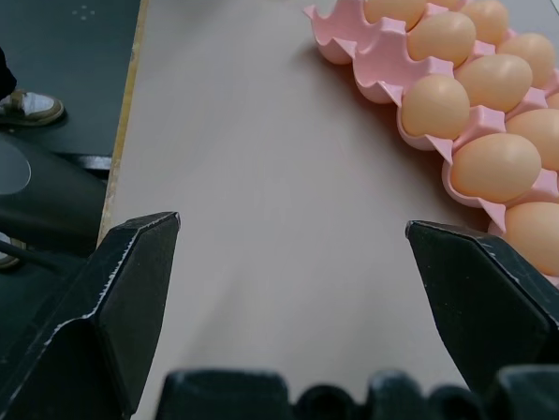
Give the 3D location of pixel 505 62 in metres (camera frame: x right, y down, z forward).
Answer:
(0.141, -0.092, 0.229)

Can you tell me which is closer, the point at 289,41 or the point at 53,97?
the point at 289,41

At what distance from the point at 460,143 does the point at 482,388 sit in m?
0.182

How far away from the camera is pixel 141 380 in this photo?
70 mm

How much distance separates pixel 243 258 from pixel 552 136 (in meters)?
0.189

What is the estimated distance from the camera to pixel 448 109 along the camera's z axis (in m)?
0.207

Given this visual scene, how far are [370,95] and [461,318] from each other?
0.610 ft

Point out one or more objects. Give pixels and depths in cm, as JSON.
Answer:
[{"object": "shoe", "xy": [24, 107], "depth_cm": 102.4}]

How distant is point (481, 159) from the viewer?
0.203 m

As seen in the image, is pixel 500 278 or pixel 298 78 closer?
pixel 500 278

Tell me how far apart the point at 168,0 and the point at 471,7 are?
225 mm

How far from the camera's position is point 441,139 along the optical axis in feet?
0.694

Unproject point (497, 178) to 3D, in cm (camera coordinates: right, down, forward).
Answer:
(11.8, -1.7, 19.9)

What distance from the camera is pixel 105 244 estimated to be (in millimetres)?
69

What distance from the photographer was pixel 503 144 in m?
0.200

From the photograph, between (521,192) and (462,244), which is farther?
(521,192)

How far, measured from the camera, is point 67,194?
392mm

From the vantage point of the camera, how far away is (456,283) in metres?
0.080
